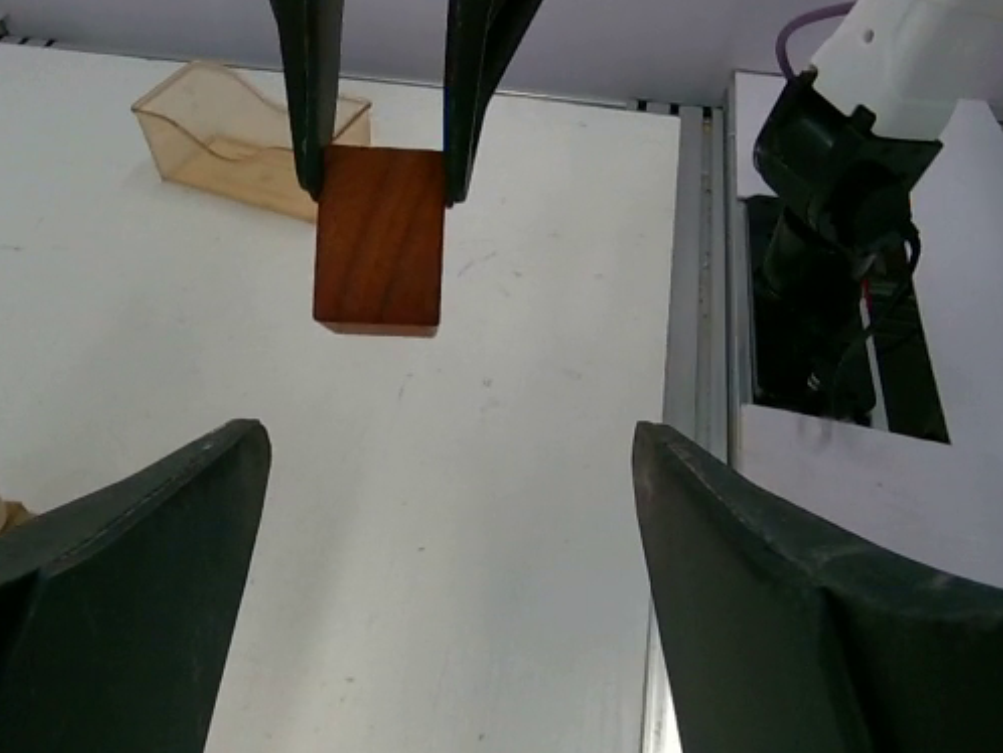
Operator: Suppose the block at (383, 238) is rotated so it points at the arm bases. Does it then point left or right in the camera's view?
Robot: right
Operator: Shifting my gaze from the arm bases to the block at (383, 238) in this shot, do my eyes move left or right?
Robot: left
